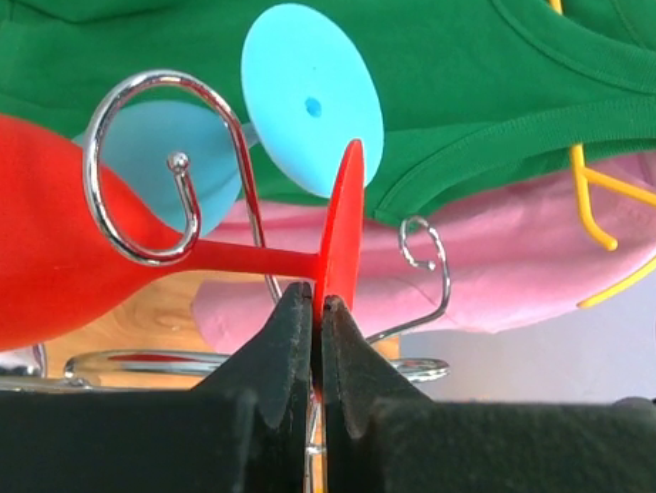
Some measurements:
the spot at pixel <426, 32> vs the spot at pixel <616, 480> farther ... spot at pixel <426, 32>
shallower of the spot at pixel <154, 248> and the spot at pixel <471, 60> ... spot at pixel <154, 248>
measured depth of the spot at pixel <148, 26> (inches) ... 18
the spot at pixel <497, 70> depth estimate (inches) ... 13
